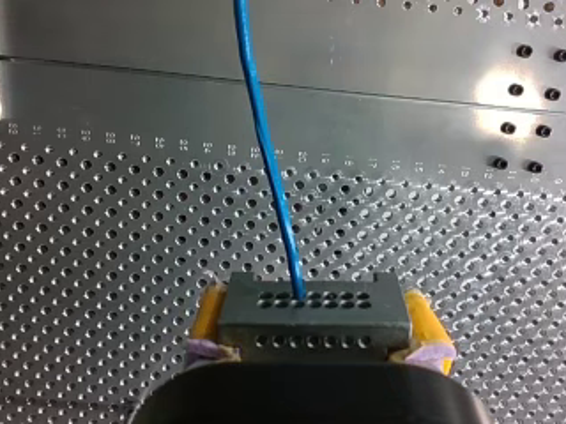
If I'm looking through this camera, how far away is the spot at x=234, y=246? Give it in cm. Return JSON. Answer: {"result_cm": 47.5}
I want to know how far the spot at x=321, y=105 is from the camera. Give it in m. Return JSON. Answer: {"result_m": 0.438}
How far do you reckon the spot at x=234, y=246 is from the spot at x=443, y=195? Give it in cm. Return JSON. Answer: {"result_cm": 18.8}
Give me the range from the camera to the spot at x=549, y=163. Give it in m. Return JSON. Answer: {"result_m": 0.443}
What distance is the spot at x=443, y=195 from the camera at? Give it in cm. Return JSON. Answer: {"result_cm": 45.5}
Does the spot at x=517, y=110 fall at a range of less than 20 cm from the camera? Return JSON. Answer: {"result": false}
